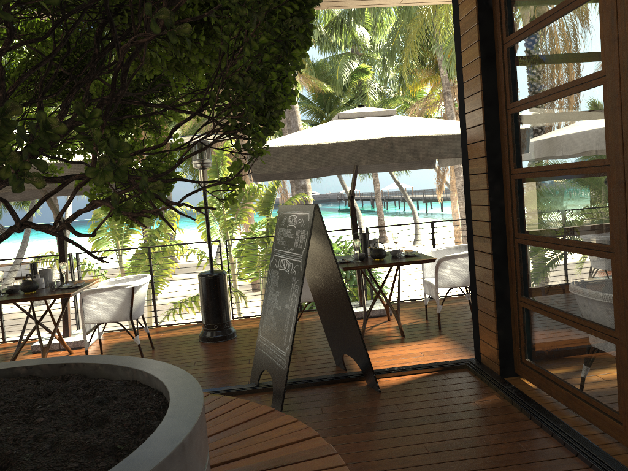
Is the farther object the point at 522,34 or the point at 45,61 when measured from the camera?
the point at 522,34

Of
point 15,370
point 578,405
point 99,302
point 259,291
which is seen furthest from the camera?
point 259,291

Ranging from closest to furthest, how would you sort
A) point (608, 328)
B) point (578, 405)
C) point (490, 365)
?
point (608, 328)
point (578, 405)
point (490, 365)

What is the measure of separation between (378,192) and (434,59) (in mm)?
11396

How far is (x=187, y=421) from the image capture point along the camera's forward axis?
1.55 meters

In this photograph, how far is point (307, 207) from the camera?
12.5 ft

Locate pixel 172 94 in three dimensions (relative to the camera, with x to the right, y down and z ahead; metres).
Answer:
(-0.64, -0.59, 2.45)

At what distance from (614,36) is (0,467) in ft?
9.84

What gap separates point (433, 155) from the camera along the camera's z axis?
4489mm

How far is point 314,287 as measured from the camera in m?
4.38

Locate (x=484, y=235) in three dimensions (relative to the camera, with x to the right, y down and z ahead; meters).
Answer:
(1.27, 0.07, 4.03)

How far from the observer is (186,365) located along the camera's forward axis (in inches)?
195

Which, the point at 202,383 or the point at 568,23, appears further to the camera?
the point at 202,383

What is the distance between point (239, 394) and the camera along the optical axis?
4093 mm

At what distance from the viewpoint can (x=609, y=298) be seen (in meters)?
2.88

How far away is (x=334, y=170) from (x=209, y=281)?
7.15 ft

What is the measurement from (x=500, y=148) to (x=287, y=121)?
9.17m

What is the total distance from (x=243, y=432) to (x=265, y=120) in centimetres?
143

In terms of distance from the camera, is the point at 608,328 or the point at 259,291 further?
the point at 259,291

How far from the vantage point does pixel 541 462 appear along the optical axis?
2.79 m

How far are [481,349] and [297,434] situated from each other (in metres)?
2.54

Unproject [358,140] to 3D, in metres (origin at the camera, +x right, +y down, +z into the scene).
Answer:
(0.36, -0.69, 4.42)

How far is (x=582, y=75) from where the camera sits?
9.64 feet
